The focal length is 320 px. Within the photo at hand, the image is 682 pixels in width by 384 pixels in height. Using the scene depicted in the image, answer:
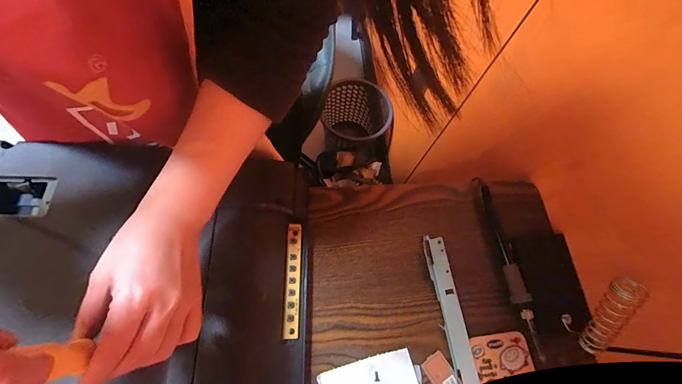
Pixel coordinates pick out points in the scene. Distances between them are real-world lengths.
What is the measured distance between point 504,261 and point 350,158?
660 millimetres

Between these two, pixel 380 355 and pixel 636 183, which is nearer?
pixel 380 355

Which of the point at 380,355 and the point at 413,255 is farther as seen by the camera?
the point at 413,255

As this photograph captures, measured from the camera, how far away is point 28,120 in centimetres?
28.7

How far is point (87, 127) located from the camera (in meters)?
0.313

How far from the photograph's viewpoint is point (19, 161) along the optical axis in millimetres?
320

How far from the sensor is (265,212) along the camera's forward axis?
352 mm

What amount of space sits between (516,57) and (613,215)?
0.851 ft

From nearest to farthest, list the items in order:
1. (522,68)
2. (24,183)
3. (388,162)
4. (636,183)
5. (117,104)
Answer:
(117,104)
(24,183)
(636,183)
(522,68)
(388,162)

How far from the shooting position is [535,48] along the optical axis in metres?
0.443

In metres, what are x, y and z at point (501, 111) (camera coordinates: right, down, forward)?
(0.264, -0.132, 0.520)

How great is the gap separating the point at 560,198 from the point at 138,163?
1.956ft

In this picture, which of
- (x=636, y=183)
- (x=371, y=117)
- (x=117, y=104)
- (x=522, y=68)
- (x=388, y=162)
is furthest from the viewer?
(x=371, y=117)

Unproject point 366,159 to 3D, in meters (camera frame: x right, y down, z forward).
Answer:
(0.079, -0.100, 0.980)

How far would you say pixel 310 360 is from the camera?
331mm

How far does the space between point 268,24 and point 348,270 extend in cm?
26.6

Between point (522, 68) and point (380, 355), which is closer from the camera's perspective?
point (380, 355)

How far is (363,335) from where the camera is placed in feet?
1.136

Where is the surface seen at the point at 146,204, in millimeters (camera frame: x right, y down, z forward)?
(-147, 10, 239)

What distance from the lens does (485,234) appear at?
38.8 centimetres

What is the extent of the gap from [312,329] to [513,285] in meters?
0.232

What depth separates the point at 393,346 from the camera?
344 mm

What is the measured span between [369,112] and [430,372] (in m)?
1.054
